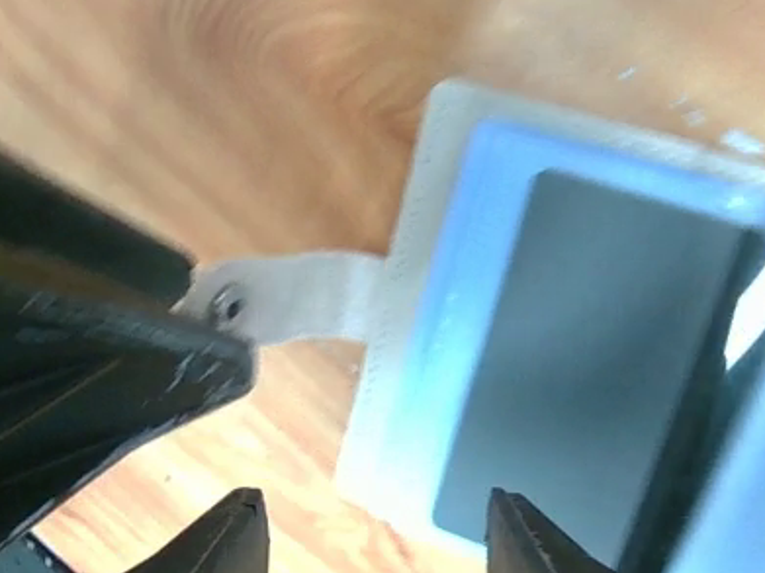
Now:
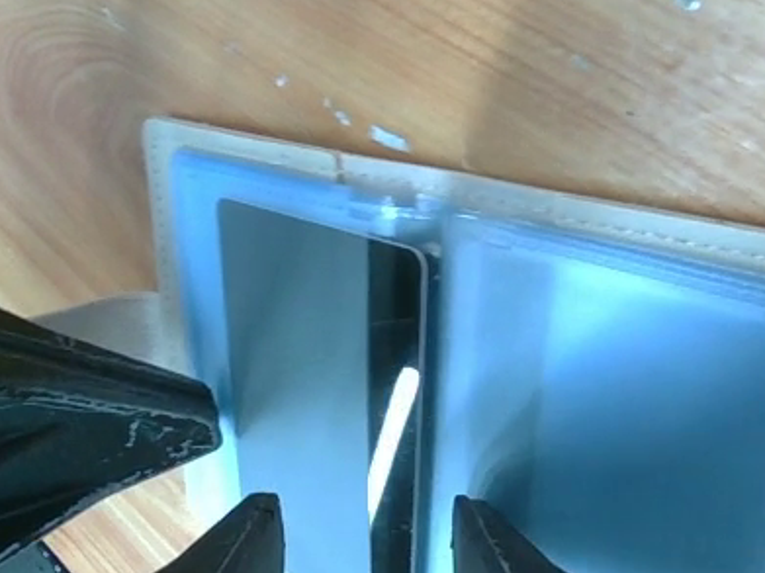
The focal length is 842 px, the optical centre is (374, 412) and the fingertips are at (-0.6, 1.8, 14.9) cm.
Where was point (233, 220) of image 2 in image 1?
[552, 192]
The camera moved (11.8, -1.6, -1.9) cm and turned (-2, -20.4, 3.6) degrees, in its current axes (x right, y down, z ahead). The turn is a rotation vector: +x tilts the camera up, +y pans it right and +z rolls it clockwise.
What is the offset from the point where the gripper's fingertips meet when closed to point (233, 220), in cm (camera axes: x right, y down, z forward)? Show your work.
In image 1: (552, 192)
Lens distortion: small
With the camera's turn undone = (552, 192) rotated by (2, 20.4, -3.6) degrees = (892, 100)
Disparity in x = 892 − 233 = 659 px
Pixels from centre = 892 − 374 = 518 px
Depth = (focal length × move right − pixels from centre × move ahead) / disparity = (842 × 11.8 − 518 × (-1.9)) / 659 = (9935.6 − (-984.2)) / 659 = 10919.8 / 659 = 16.6 cm
Right of the camera = (x − centre x) × depth / focal length = (233 − 374) × 16.6 / 842 = -2.8 cm
Down from the camera = (y − centre y) × depth / focal length = (220 − 412) × 16.6 / 842 = -3.8 cm
From the fingertips = (right, down, depth) − fingertips = (-2.8, -3.8, 16.6) − (-0.6, 1.8, 14.9) = (-2.2, -5.6, 1.7) cm
Between the fingers? no
